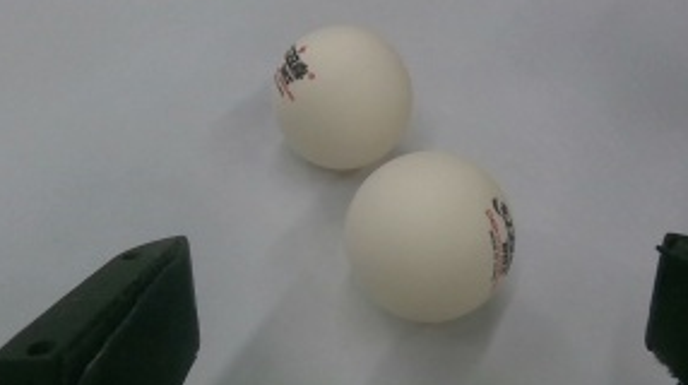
### need width of the ping-pong ball at x=429, y=217
3.7 centimetres.

### I'd like the distance from the camera to the ping-pong ball at x=429, y=217.
10.8 centimetres.

